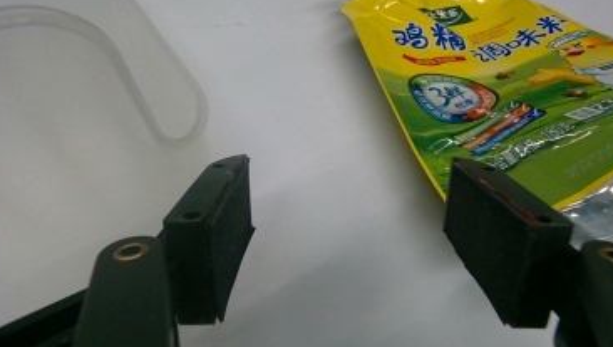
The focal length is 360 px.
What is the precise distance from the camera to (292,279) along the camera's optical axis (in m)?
0.127

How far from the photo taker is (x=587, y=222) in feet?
0.416

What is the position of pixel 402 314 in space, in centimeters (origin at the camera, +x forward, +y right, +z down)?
(12.0, 3.2, 4.6)

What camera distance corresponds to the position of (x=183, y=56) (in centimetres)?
20.8

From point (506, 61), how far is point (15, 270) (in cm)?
23.6

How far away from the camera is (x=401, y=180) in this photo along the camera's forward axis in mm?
155

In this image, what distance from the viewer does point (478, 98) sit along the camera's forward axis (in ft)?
0.556

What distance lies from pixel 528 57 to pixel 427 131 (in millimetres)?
86

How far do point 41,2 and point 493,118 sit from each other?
28.8cm

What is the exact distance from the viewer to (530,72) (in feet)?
0.572

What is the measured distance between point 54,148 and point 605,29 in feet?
1.089

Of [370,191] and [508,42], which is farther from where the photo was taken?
[508,42]

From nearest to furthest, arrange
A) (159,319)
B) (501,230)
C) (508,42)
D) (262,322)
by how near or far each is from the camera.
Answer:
(159,319) < (501,230) < (262,322) < (508,42)

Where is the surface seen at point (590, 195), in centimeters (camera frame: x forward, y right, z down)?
(11.2, 8.9, 0.7)

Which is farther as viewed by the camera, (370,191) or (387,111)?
(387,111)

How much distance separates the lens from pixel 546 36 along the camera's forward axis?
194 mm

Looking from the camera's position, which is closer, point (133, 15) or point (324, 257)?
point (324, 257)

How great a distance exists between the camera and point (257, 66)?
0.202 m

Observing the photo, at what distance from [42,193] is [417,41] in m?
0.197

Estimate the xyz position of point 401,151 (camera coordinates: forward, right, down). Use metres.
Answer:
(0.164, 0.043, -0.010)

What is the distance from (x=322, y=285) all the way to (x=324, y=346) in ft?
0.063

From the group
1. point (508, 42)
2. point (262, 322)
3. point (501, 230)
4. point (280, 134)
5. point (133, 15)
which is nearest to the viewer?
point (501, 230)

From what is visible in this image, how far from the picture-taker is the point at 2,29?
0.719 feet
